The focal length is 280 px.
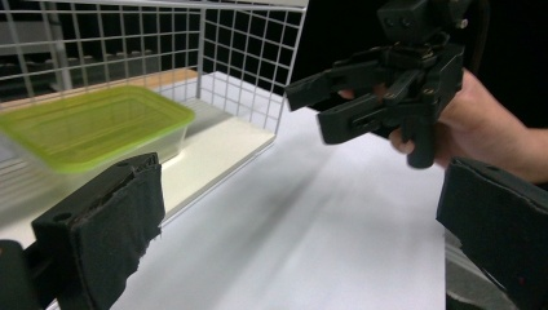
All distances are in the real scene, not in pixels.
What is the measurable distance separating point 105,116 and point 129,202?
0.297 metres

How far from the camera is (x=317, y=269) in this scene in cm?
25.8

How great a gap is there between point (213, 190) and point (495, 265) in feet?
0.905

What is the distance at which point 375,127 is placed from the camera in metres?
0.185

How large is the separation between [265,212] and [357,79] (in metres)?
0.164

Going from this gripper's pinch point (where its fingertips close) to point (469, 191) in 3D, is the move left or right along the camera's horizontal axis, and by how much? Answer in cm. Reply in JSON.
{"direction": "right", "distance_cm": 4.5}

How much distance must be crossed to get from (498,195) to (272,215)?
24.7 cm

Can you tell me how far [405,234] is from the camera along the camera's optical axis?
32.3 cm

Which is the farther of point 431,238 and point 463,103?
point 431,238

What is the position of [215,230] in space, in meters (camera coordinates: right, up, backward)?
(-0.057, -0.073, -0.270)

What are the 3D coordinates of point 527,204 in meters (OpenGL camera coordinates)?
(0.058, -0.011, -0.063)

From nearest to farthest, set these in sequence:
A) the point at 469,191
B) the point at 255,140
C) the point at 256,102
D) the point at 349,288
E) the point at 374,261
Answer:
the point at 469,191, the point at 349,288, the point at 374,261, the point at 255,140, the point at 256,102

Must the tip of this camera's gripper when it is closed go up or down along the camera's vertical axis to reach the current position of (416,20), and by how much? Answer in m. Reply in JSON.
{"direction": "up", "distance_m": 0.107}

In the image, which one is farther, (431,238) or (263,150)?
(263,150)

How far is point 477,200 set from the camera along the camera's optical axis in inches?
2.97

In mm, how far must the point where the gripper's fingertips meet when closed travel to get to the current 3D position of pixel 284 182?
245

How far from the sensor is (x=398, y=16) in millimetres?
219

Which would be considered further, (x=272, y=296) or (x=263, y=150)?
(x=263, y=150)

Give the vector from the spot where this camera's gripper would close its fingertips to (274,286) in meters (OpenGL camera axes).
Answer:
(-0.009, -0.102, -0.121)

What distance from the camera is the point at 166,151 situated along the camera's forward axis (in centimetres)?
30.9

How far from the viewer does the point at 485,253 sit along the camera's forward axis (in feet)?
0.242

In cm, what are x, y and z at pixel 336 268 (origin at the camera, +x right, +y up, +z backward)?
(5.9, -10.6, -26.3)

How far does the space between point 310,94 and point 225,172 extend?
0.453 feet

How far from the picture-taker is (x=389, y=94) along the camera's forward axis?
0.597 feet

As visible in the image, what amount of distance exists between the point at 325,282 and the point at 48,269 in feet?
0.765

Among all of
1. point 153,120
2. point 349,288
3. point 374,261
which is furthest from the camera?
point 153,120

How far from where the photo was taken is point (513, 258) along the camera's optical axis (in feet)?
0.219
